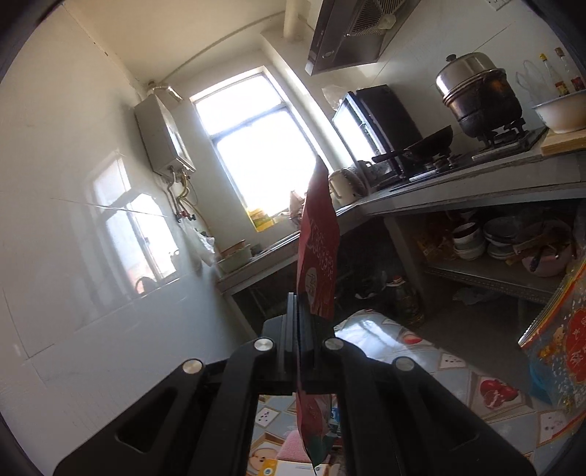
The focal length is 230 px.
So which is further, the kitchen counter seen at x=476, y=190 or pixel x=220, y=198?
Answer: Pixel x=220, y=198.
Work out how far pixel x=130, y=111 is from the camera's viewpoint. [m]
Answer: 0.91 meters.
What is the distance between the camera and pixel x=302, y=140, in m?
Answer: 1.84 meters.
Length of the straight line joining the kitchen counter seen at x=476, y=190 and pixel x=302, y=140, in m?
Answer: 1.65 meters.
how far between pixel x=237, y=285 and pixel x=242, y=286
[m]
Answer: 0.03 meters.
